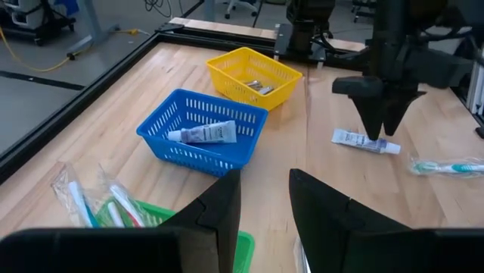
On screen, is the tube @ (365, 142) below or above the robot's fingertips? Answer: above
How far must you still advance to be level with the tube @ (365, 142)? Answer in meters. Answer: 0.278 meters
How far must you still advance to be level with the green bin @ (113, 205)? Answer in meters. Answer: 0.098 meters
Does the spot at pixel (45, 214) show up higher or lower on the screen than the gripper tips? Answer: lower
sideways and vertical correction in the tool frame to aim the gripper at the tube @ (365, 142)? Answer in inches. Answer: right by 7.4 inches and down by 3.4 inches
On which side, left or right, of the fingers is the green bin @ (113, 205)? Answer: left
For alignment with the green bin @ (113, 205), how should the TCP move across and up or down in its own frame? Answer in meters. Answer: left by 0.133 meters and down by 0.082 meters
